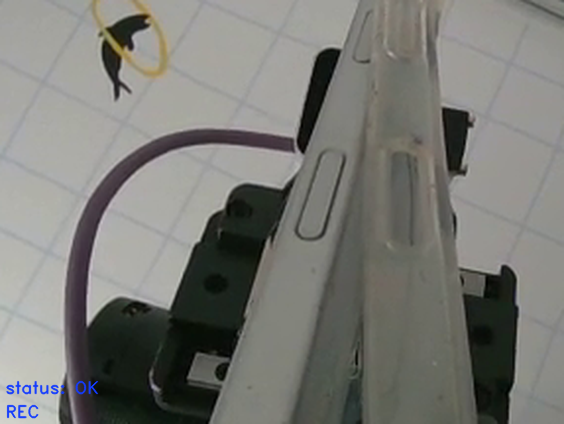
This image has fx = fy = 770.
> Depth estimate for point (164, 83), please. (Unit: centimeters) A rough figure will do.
83cm
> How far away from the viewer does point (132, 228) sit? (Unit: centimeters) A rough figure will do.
81cm
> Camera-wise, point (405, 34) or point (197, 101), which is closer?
Point (405, 34)
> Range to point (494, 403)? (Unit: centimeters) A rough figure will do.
21cm
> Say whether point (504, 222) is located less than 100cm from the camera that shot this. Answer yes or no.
Yes
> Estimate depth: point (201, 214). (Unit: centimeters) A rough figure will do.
80cm
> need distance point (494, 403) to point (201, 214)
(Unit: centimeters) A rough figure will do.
61cm
